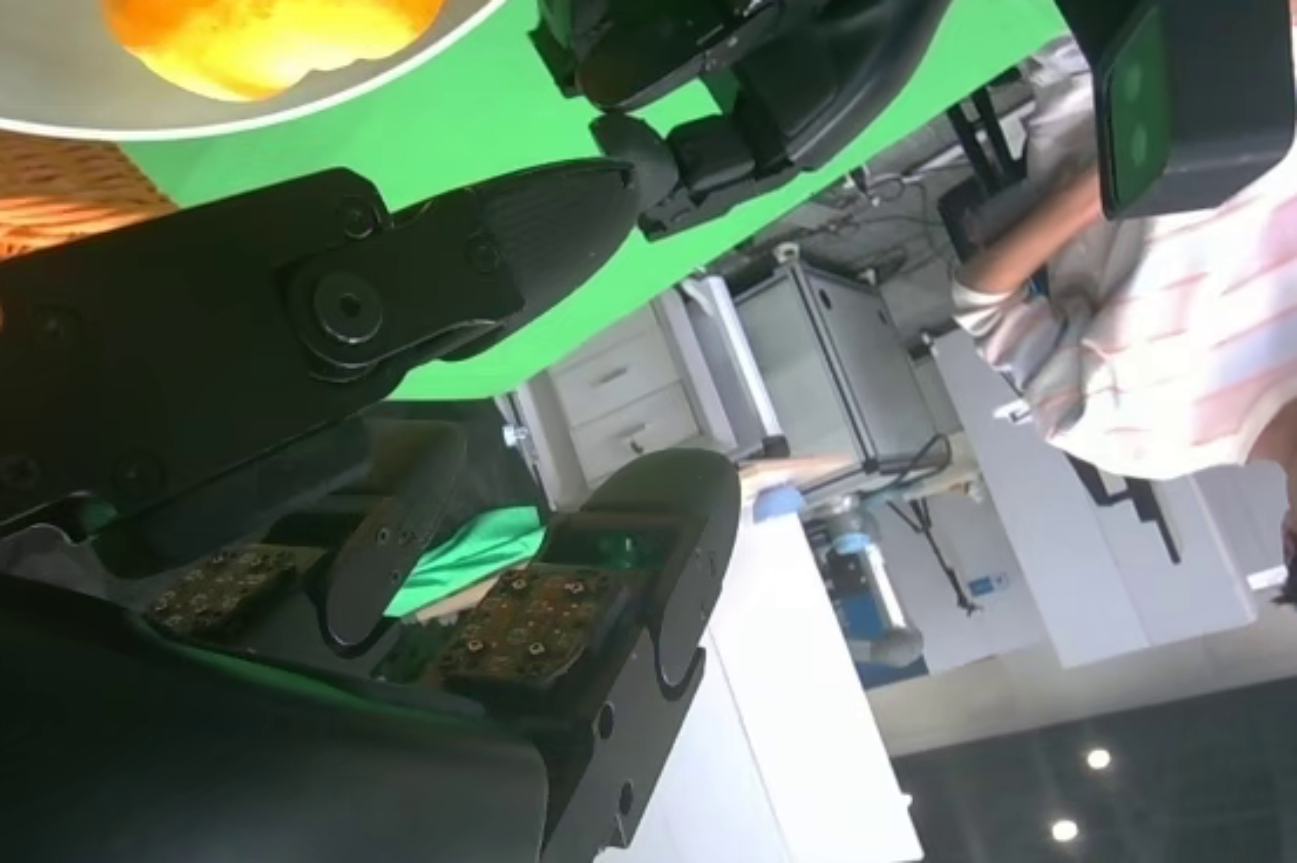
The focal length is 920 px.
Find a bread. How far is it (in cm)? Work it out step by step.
Pixel: (268, 19)
Opposite edges: (113, 36), (420, 36)
Span in the image = 420 - 113 = 307 px
Physical span ≈ 7.1 cm
Depth = focal length × physical span / span in the image = 920 × 7.1 / 307 = 21.3 cm
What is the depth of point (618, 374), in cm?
225.9
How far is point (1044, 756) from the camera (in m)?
4.896
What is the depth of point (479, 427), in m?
1.292
